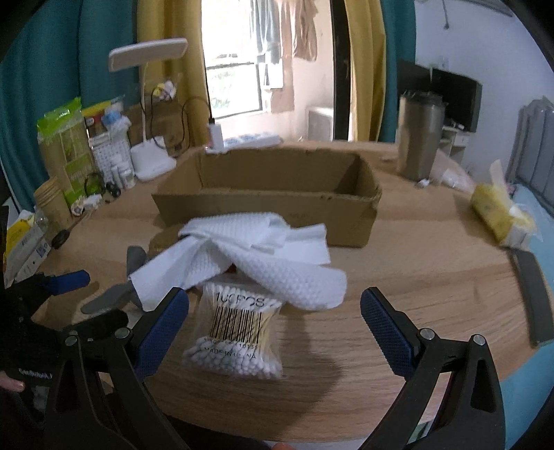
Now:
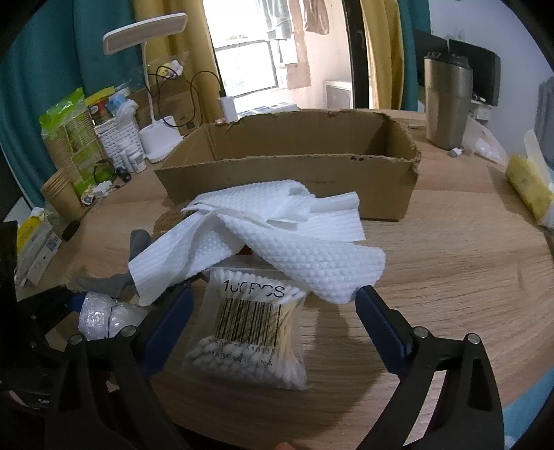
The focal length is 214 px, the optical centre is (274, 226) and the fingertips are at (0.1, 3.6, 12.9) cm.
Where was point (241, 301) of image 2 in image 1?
[230, 309]
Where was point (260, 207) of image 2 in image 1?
[246, 235]
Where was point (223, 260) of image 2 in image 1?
[213, 277]
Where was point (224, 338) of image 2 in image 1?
[217, 337]
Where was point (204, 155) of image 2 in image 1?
[193, 182]
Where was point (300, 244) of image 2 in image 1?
[277, 264]
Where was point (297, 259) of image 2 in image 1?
[275, 276]
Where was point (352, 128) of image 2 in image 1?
[326, 165]
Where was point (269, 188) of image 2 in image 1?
[253, 219]
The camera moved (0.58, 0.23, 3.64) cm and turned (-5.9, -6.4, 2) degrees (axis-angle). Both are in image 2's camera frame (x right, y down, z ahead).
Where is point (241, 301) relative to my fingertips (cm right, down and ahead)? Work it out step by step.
Same point in image 1: (230, 309)
Lens distortion: too large to triangulate
Depth by eye ≈ 12.0 cm
Right of the camera ≈ -1.9 cm
Down from the camera ≈ 4.4 cm
From the fingertips = (right, down, depth) − fingertips = (-1.9, 4.4, 12.0) − (0.1, 3.6, 12.9) = (-2.0, 0.8, -0.9) cm
Would closing now pinch that exact spot? maybe
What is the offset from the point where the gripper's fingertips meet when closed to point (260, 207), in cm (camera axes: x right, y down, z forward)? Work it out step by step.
Same point in image 1: (246, 235)
Lens distortion: small
With the camera's turn undone = (246, 235) rotated by (5.9, 6.4, -2) degrees = (270, 213)
Disparity in x = 270 − 260 = 10 px
Pixels from centre = 270 − 274 = -4 px
Depth = (focal length × move right − pixels from centre × move ahead) ÷ disparity = (214 × 0.58 − (-4) × 3.64) ÷ 10 = (124.12 − (-14.56)) ÷ 10 = 138.68 ÷ 10 = 13.9 cm
Right of the camera = (x − centre x) × depth ÷ focal length = (260 − 274) × 13.9 ÷ 214 = -0.9 cm
Down from the camera = (y − centre y) × depth ÷ focal length = (207 − 226) × 13.9 ÷ 214 = -1.2 cm
From the fingertips = (right, down, depth) − fingertips = (-0.9, -1.2, 13.9) − (0.1, 3.6, 12.9) = (-1.0, -4.8, 1.0) cm
Would closing now pinch that exact spot? no
